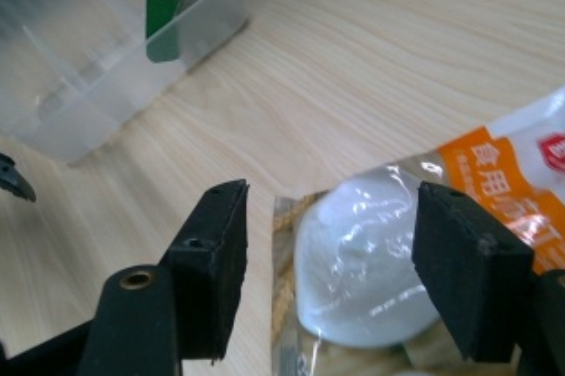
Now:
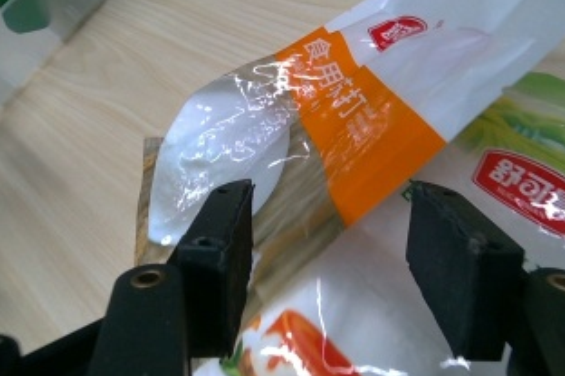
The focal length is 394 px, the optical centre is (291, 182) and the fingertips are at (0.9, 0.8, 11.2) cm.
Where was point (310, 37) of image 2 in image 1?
[474, 136]
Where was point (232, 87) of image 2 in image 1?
[392, 178]
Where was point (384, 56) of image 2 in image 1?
out of view
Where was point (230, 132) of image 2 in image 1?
[394, 227]
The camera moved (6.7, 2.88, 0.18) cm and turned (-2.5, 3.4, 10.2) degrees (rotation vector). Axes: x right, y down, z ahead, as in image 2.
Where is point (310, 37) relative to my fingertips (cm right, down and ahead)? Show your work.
Same point in image 1: (474, 136)
Lens distortion: small
Corrected for the turn = (474, 136) rotated by (2.5, -3.4, -10.2) degrees = (435, 91)
Parallax in x = 435 - 310 = 125 px
Pixels from centre = 435 - 291 = 144 px
Depth = (focal length * move right - pixels from centre * move ahead) / parallax = (394 * 6.7 - 144 * 0.18) / 125 = (2639.8 - 25.92) / 125 = 2613.88 / 125 = 20.9 cm
Right of the camera = (x - centre x) * depth / focal length = (310 - 291) * 20.9 / 394 = 1.0 cm
Down from the camera = (y - centre y) * depth / focal length = (37 - 182) * 20.9 / 394 = -7.7 cm
From the fingertips = (right, down, depth) - fingertips = (1.0, -7.7, 20.9) - (0.9, 0.8, 11.2) = (0.1, -8.5, 9.7) cm
Is that point where the fingertips would close? no
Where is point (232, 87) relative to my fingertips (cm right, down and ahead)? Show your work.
Same point in image 1: (392, 178)
Lens distortion: small
Corrected for the turn = (392, 178) rotated by (2.5, -3.4, -10.2) degrees = (364, 145)
Parallax in x = 364 - 232 = 132 px
Pixels from centre = 364 - 291 = 73 px
Depth = (focal length * move right - pixels from centre * move ahead) / parallax = (394 * 6.7 - 73 * 0.18) / 132 = (2639.8 - 13.14) / 132 = 2626.66 / 132 = 19.9 cm
Right of the camera = (x - centre x) * depth / focal length = (232 - 291) * 19.9 / 394 = -3.0 cm
Down from the camera = (y - centre y) * depth / focal length = (87 - 182) * 19.9 / 394 = -4.8 cm
From the fingertips = (right, down, depth) - fingertips = (-3.0, -4.8, 19.9) - (0.9, 0.8, 11.2) = (-3.9, -5.6, 8.7) cm
Is that point where the fingertips would close? no
